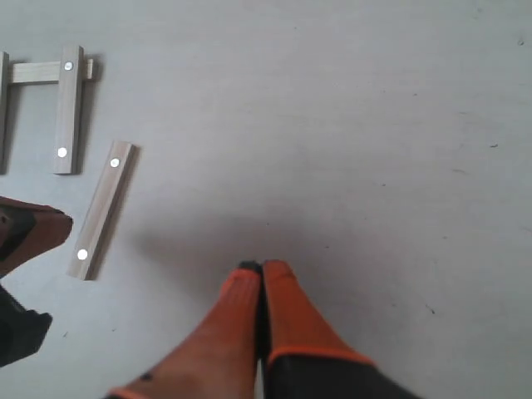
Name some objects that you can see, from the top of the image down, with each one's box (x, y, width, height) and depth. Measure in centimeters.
- wooden stick: [53, 46, 30, 129]; 35.0 cm
- wooden stick: [8, 59, 87, 26]; 36.3 cm
- wooden stick: [67, 141, 68, 138]; 32.3 cm

